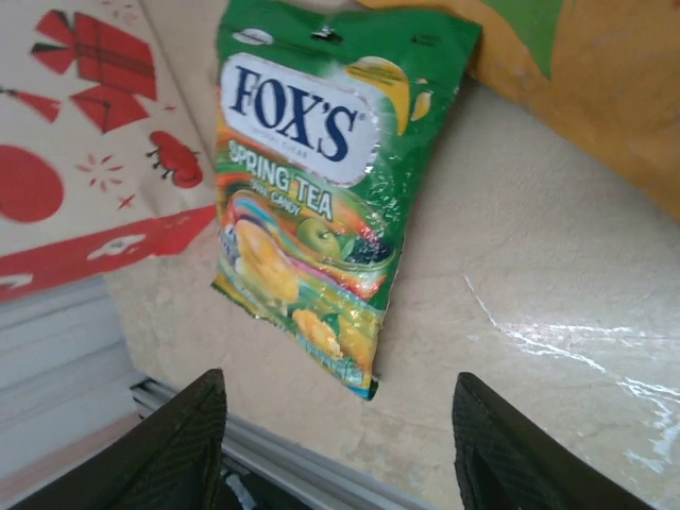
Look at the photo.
Prompt: I wonder if pixel (616, 184) is further away from the camera than pixel (201, 192). Answer yes or no.
Response: no

Prompt: I wonder if pixel (565, 235) is further away from the camera than pixel (39, 405). Answer yes or no.
Response: no

Prompt: I wonder if pixel (483, 160) is further away from the camera than pixel (67, 395). Answer yes or no.
Response: no

Prompt: How far off is pixel (411, 45) from whoever took this picture, in cm?
Response: about 13.3 cm

